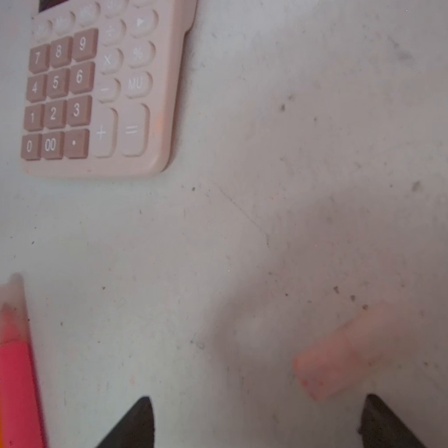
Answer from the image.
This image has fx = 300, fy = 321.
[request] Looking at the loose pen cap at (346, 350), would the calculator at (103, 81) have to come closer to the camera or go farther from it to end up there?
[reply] Closer
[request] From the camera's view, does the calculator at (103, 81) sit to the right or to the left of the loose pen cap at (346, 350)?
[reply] Left
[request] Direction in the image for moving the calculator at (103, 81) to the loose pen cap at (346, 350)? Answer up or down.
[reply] Down
